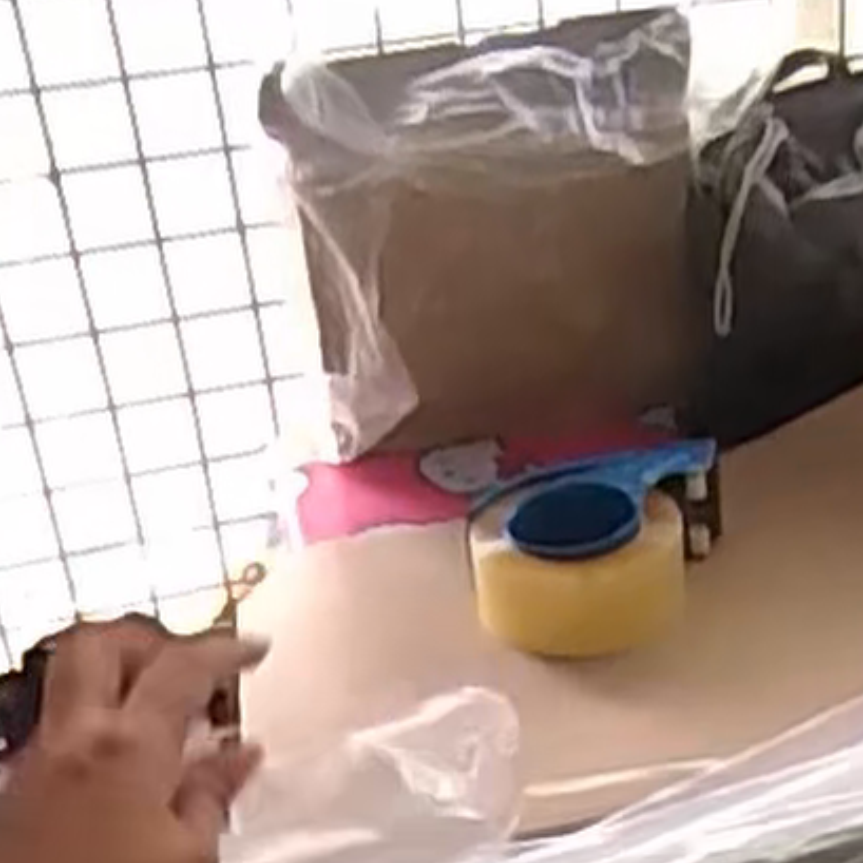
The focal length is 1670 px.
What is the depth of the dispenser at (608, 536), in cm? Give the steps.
Edge pixels: (467, 531), (719, 531)
True size ≈ 14.7 cm
Size in the image = 719 - 467 = 252 px
Distance from the camera = focal length * true size / size in the image = 1670 * 14.7 / 252 = 97.4 cm
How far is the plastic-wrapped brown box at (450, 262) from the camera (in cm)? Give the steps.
Edge pixels: (489, 37), (489, 439)
True size ≈ 26.8 cm
Size in the image = 439 - 37 = 402 px
Distance from the camera = focal length * true size / size in the image = 1670 * 26.8 / 402 = 111.3 cm
